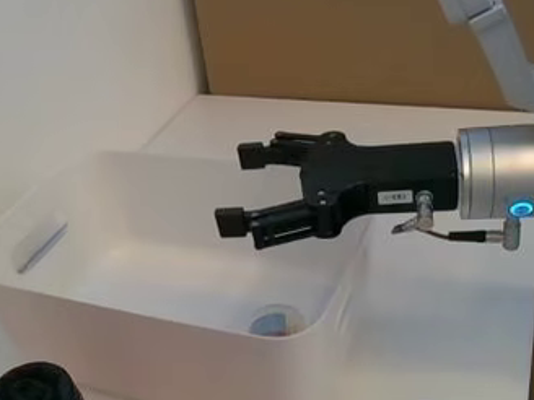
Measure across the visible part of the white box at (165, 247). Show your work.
True size ≈ 21.7 cm
Edge pixels: (134, 398), (185, 158)
Apparent size = sqrt((185 - 134)^2 + (398 - 158)^2) = 245 px
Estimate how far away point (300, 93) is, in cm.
90.2
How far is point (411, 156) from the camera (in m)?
0.400
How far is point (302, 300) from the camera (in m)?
0.579
